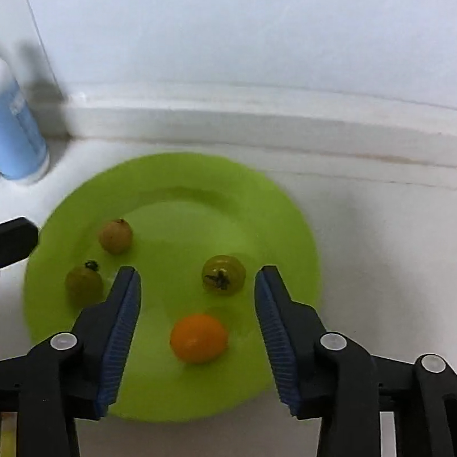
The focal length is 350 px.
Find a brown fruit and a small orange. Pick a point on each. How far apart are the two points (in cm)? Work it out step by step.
Brown fruit: at (114, 237), depth ≈ 25.6 cm
Small orange: at (197, 337), depth ≈ 19.3 cm
Offset in the image plane ≈ 8.0 cm
Depth offset = 25.6 − 19.3 = 6.3 cm
Distance = √(offset in the image plane² + depth offset²) = √(8.0² + 6.3²) = 10.2 cm
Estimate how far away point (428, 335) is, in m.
0.20
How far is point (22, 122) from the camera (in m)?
0.29
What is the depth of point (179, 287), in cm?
24.5
